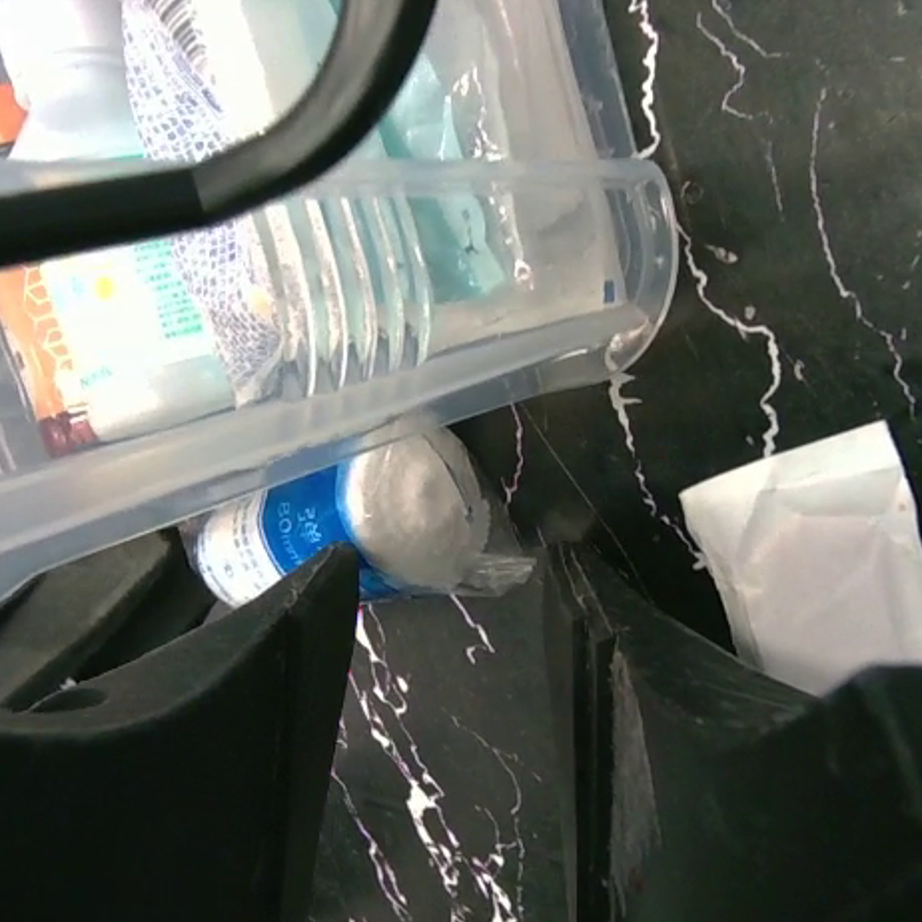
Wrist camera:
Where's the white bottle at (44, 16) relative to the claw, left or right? Left
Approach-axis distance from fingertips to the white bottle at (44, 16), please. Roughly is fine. 10 cm
